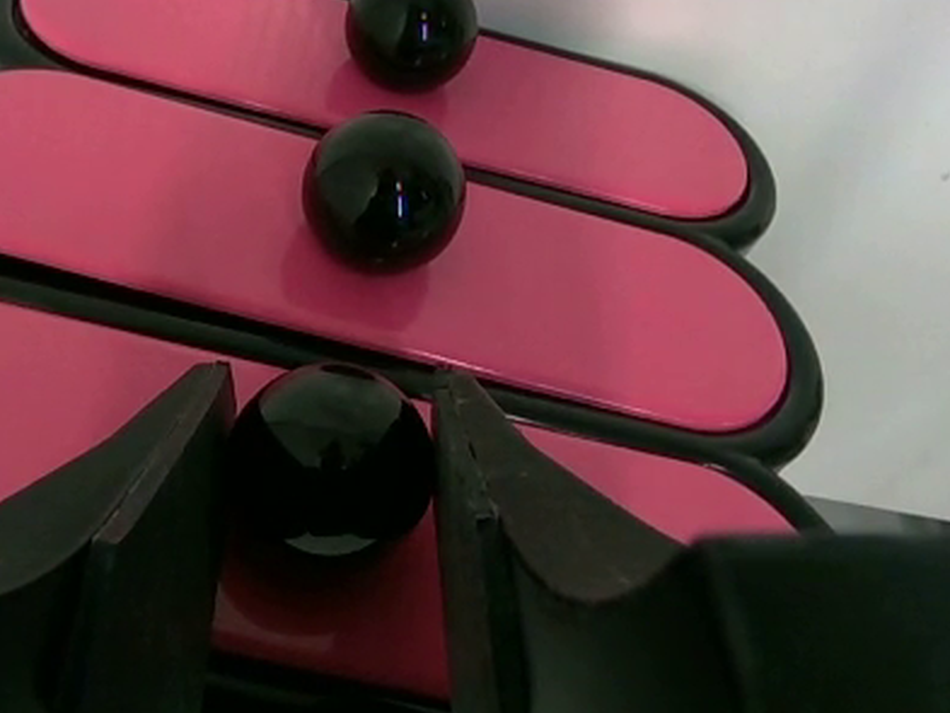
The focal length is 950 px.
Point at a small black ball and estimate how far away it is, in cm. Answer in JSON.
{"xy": [412, 20], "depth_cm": 20.9}
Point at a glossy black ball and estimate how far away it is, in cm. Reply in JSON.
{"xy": [329, 455], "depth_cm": 13.2}
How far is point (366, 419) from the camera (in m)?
0.135
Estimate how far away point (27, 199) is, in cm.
17.5
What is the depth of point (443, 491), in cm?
12.4
